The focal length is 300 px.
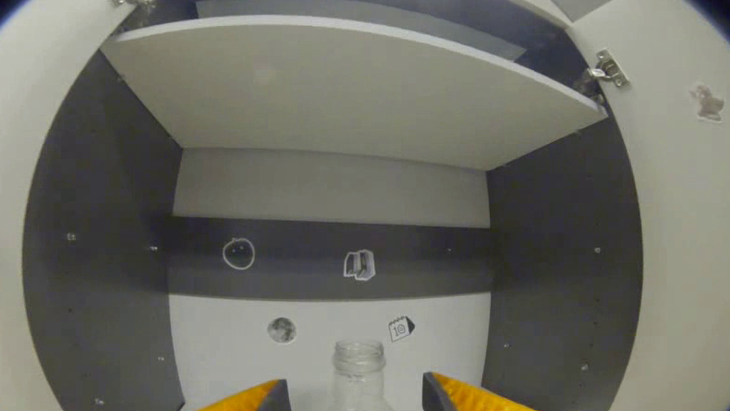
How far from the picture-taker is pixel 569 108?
26.0 centimetres

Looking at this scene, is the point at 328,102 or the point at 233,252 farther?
the point at 233,252

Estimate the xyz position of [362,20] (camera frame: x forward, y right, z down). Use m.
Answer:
(0.332, 0.000, -0.290)

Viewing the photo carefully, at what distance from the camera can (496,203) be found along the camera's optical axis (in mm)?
466

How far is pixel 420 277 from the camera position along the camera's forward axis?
42.2 centimetres

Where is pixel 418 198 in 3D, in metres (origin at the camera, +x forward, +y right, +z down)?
(0.452, 0.082, -0.014)

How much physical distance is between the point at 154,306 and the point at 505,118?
1.646 feet

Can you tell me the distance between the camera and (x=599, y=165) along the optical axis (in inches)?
10.50

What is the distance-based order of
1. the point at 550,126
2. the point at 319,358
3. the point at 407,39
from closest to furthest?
the point at 407,39 → the point at 550,126 → the point at 319,358

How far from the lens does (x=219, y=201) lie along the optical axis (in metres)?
0.376

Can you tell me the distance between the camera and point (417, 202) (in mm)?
449

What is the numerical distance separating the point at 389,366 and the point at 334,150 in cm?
37.6

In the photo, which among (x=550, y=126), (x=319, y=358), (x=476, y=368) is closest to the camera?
(x=550, y=126)

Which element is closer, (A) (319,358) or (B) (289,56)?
(B) (289,56)

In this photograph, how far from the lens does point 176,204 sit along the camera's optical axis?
361mm

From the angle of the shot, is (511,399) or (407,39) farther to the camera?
(511,399)

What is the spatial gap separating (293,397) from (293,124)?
42.9cm

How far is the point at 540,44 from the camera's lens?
32.4 centimetres

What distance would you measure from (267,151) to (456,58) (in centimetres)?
29.9

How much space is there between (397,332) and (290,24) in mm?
438

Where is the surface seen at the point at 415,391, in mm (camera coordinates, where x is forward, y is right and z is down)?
(379, 84, 333)

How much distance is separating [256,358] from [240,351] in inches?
0.98

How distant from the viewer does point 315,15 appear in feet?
1.045
